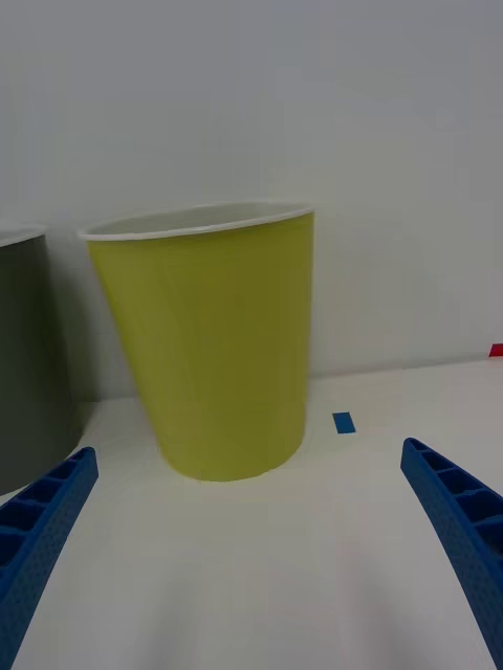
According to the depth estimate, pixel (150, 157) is 430 millimeters from the camera.
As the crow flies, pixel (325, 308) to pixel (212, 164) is 214 millimeters.
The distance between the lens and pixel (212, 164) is 436 millimeters.
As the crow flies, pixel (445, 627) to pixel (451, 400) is 268 millimeters.
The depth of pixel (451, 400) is 466 millimeters.
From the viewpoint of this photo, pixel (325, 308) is 513 millimeters away.
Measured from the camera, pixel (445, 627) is 245 millimeters away.
